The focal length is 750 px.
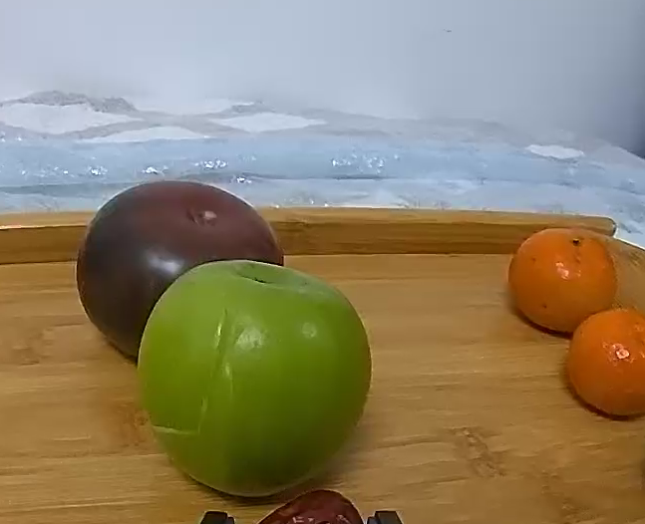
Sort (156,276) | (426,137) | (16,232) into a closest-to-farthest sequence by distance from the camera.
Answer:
(156,276) → (16,232) → (426,137)

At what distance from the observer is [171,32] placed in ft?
1.998

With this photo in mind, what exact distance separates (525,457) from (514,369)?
0.045 metres

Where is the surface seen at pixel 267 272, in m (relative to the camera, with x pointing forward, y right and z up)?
(0.182, -0.013, -0.002)

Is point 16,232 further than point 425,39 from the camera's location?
No

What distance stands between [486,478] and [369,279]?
0.110m

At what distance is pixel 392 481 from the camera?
0.197 meters

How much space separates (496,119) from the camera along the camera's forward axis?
71.4 cm

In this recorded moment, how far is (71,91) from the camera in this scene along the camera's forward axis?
23.98 inches

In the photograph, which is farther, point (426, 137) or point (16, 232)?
point (426, 137)

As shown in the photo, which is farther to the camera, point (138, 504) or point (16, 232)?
point (16, 232)

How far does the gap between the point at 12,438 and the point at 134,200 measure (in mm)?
81

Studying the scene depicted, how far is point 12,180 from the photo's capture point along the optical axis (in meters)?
0.355

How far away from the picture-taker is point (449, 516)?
0.188m

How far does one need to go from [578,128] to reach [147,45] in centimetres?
43.6

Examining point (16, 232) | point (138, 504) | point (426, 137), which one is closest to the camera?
point (138, 504)

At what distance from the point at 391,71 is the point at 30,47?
320 mm

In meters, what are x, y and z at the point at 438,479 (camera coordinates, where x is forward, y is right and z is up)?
(0.200, 0.033, -0.060)

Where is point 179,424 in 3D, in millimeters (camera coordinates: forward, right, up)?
(165, -33, -37)

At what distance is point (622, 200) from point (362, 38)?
287 mm

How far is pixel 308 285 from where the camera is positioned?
180mm

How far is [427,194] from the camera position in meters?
0.419

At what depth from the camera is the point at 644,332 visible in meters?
0.229
